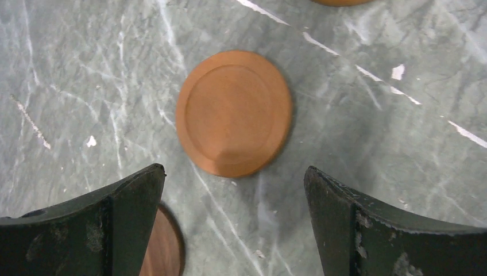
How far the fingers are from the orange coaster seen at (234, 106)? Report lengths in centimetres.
Something like 4.8 centimetres.
